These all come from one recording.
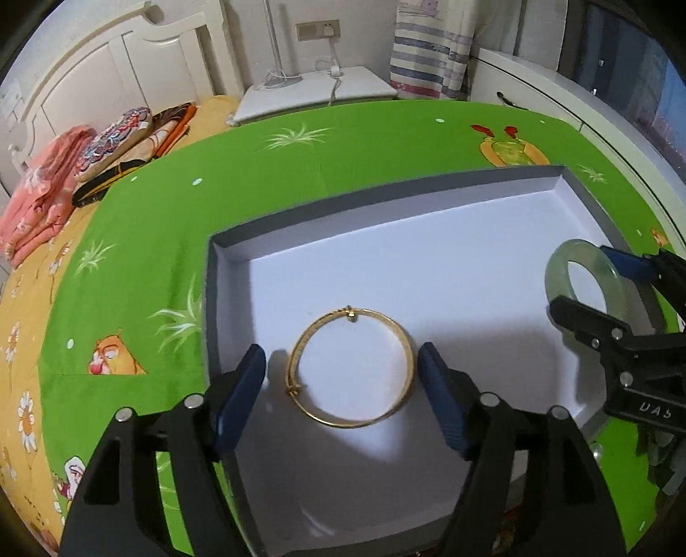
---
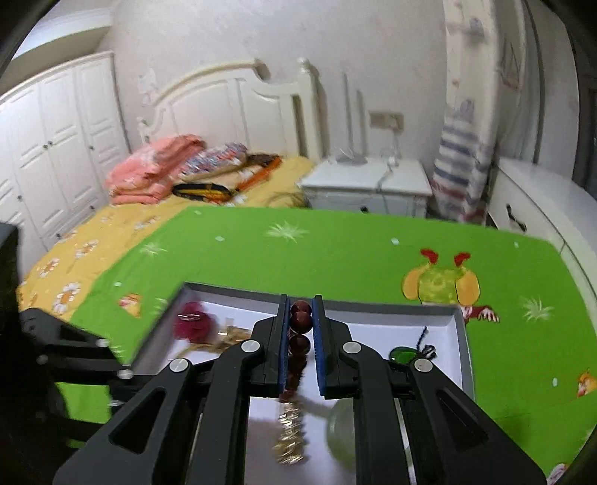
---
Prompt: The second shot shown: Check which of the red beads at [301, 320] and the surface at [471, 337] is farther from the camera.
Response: the surface at [471, 337]

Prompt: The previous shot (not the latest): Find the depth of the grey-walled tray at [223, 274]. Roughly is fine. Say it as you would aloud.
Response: fourteen centimetres

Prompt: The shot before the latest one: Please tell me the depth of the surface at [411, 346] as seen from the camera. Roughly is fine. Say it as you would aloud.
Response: thirteen centimetres

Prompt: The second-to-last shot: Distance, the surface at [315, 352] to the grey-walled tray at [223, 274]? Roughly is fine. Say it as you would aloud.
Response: seven centimetres

